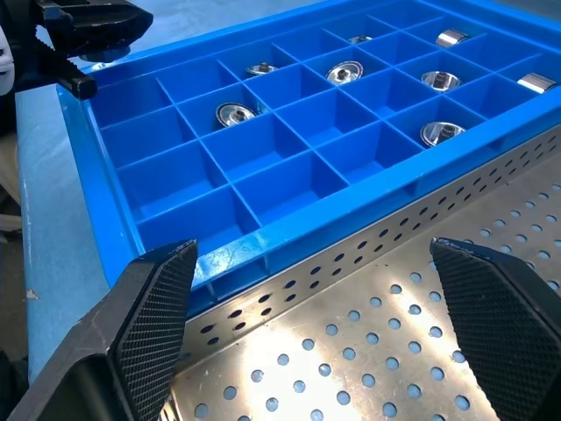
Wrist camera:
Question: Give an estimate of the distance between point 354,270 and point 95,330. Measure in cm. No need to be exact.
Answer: ~17 centimeters

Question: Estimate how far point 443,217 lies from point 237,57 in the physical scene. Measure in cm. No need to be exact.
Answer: ~22 centimeters

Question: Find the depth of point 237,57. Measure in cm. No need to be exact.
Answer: ~32 centimeters

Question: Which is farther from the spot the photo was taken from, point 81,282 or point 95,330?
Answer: Point 81,282

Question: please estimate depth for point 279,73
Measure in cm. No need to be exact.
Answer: ~30 centimeters

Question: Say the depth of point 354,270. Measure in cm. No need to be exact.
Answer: ~21 centimeters

